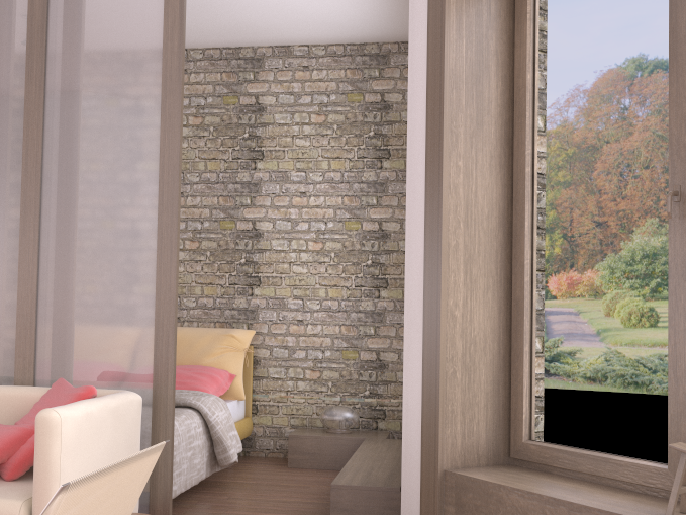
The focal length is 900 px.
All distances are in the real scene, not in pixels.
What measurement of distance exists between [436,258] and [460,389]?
0.56m

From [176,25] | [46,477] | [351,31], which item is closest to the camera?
[46,477]

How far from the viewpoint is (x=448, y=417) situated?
375cm

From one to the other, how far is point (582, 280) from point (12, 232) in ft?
8.86

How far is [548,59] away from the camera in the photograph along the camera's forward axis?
387cm

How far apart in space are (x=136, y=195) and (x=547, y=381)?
6.76 ft

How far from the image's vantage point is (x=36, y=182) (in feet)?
14.1

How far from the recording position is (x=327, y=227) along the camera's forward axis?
698 centimetres

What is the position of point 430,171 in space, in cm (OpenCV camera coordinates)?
(37, -37, 386)

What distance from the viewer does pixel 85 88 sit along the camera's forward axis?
4.31 m

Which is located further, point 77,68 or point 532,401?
point 77,68

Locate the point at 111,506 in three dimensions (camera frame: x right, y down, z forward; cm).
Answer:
(-57, 61, 218)

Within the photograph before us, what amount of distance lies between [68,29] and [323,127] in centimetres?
295

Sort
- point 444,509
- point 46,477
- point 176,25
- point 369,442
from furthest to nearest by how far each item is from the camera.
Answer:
1. point 369,442
2. point 176,25
3. point 444,509
4. point 46,477

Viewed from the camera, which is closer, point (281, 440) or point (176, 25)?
point (176, 25)

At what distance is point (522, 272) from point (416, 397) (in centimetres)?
71

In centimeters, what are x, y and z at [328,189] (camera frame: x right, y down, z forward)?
(-11, -53, 700)

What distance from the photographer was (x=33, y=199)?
430 cm

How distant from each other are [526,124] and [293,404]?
3646 millimetres

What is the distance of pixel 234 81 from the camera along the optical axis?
7.16 metres

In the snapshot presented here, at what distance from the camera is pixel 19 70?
4413 mm

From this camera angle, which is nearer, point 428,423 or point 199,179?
point 428,423

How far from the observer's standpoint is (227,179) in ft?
23.3
